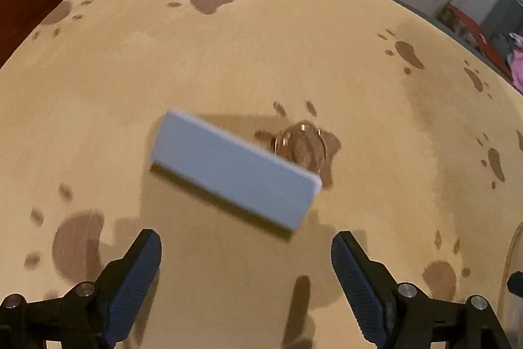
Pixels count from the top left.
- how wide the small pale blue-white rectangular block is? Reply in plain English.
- 33 mm or so.
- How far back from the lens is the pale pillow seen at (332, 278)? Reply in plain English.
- This image doesn't seem to have a pale pillow in it.
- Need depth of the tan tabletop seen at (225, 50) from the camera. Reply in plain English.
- 202 mm, roughly.
